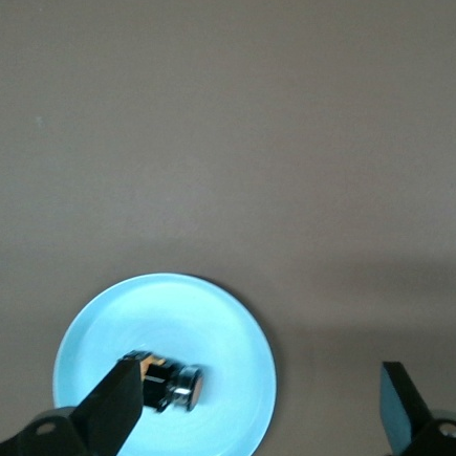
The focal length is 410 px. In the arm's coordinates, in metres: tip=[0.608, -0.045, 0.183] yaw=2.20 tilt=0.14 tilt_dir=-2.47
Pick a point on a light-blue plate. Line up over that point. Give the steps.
Light-blue plate: at (179, 317)
Where the gripper would land: (276, 312)
Error right in the image ≈ -0.084 m
Error up in the image ≈ -0.002 m
Image right, in the arm's axes = (cos(yaw), sin(yaw)) = (cos(2.20), sin(2.20)) = (-0.589, 0.808)
Image up, in the arm's axes = (-sin(yaw), cos(yaw)) = (-0.808, -0.589)
Move = error right × image right + error up × image up = -0.084 × (-0.589, 0.808) + (-0.002) × (-0.808, -0.589) = (0.051, -0.067) m
Target = tip + move = (0.608, -0.045) + (0.051, -0.067) = (0.659, -0.112) m
Length of the move = √(0.051² + (-0.067)²) = 0.084 m
Lined up to begin with (within 0.02 m)? 0.084 ≥ 0.02, so no
